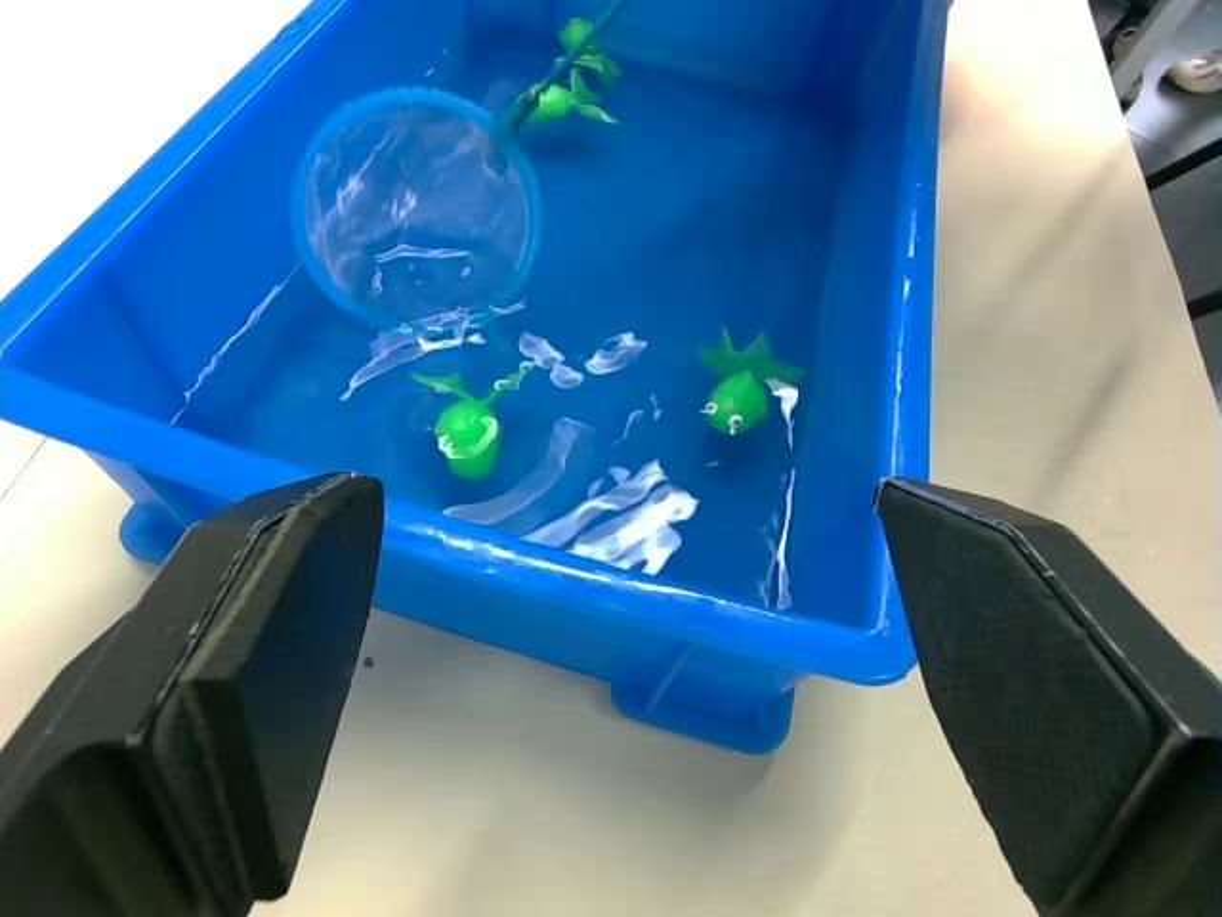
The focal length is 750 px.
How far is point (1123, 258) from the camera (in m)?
0.336
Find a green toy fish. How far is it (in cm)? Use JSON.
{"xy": [739, 400], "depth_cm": 22.3}
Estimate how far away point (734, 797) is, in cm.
18.5
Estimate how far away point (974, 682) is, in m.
0.077
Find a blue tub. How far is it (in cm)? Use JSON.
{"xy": [146, 319], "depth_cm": 17.7}
